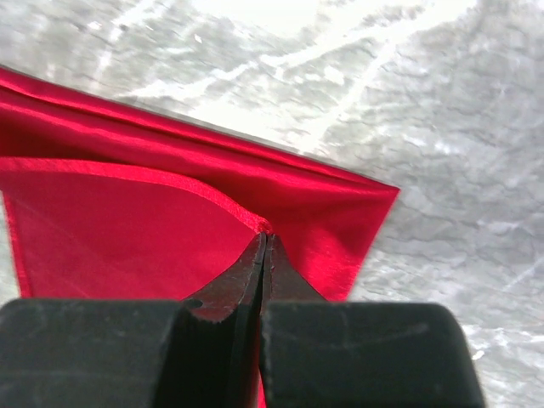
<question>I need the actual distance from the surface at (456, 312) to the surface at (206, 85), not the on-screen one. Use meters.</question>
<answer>0.179 m.</answer>
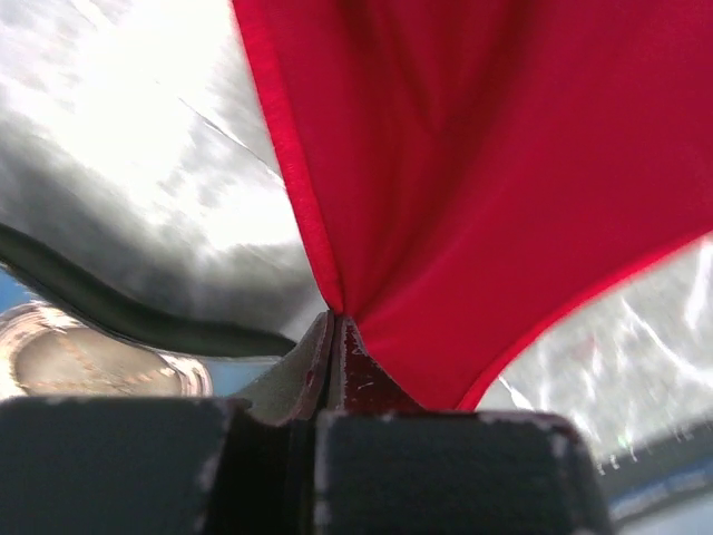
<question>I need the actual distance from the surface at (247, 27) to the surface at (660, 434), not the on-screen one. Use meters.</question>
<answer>0.355 m.</answer>
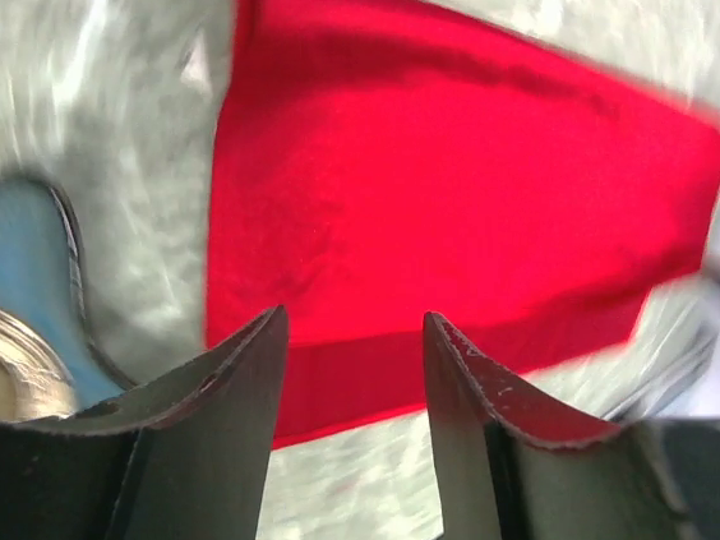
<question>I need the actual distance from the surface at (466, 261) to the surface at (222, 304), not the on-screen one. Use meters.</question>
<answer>0.170 m.</answer>
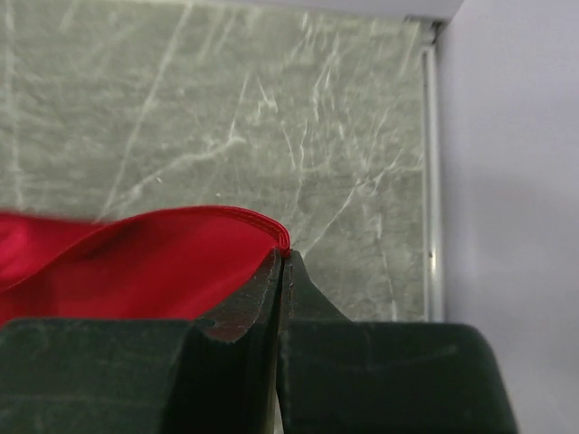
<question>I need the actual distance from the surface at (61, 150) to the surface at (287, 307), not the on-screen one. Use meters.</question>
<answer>0.477 m.</answer>
